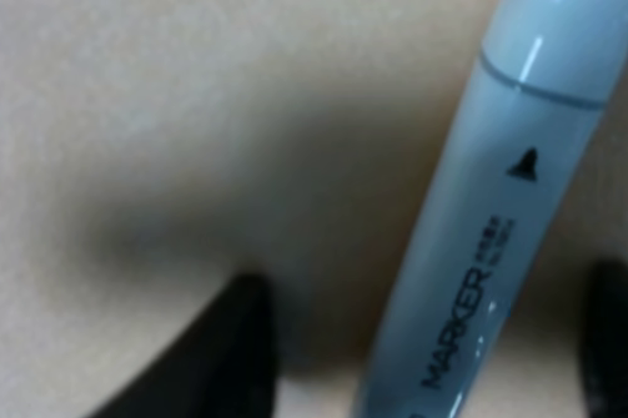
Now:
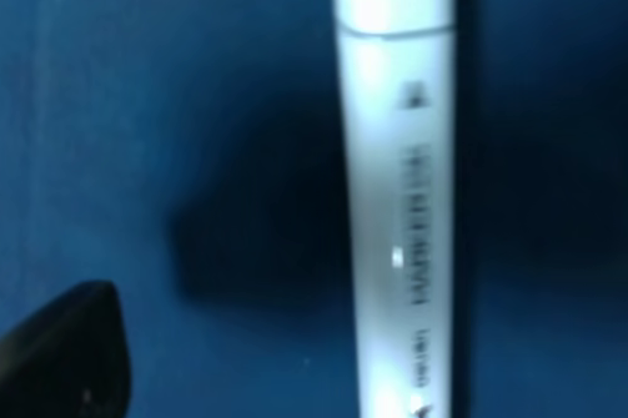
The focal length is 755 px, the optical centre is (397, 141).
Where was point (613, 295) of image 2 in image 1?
out of view
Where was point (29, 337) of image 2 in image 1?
on the gripper
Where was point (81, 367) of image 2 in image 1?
on the gripper
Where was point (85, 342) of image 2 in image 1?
on the gripper
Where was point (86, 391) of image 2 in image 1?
on the gripper
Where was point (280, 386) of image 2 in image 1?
out of view
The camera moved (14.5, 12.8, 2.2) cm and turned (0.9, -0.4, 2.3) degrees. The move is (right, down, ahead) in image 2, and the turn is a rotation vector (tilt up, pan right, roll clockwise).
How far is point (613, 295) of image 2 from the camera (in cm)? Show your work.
In image 1: out of view, so can't triangulate
Estimated depth ≈ 14.6 cm
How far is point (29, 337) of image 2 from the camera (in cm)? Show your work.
In image 1: it moves with the camera, so can't triangulate
Estimated depth ≈ 10.1 cm
